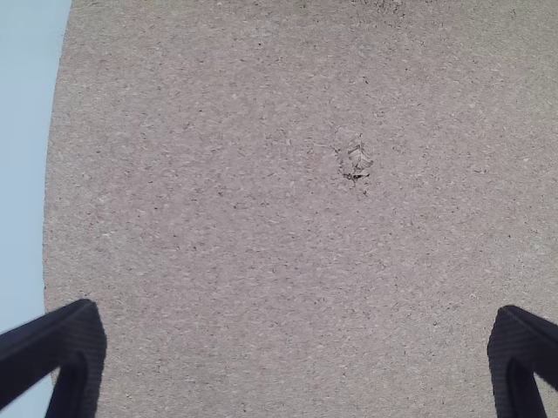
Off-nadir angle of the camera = 3°
